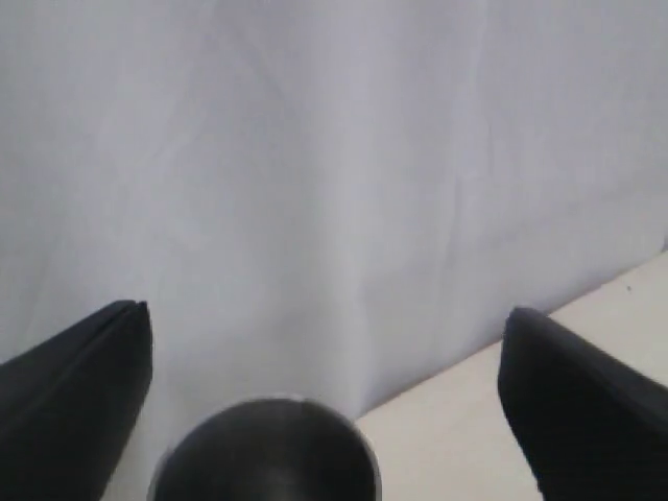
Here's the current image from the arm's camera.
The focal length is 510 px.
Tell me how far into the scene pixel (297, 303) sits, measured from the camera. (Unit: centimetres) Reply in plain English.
Pixel (297, 303) appears at a camera distance of 36.8 cm.
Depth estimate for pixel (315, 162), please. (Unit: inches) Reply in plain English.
Looking through the camera, pixel (315, 162) is about 13.4 in away.
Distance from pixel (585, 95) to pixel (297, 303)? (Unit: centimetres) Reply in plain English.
The distance separating pixel (297, 303) and pixel (585, 95) is roughly 34.5 cm.
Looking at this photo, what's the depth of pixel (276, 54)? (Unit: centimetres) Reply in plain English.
The depth of pixel (276, 54) is 30.0 cm.
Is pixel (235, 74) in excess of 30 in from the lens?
No.
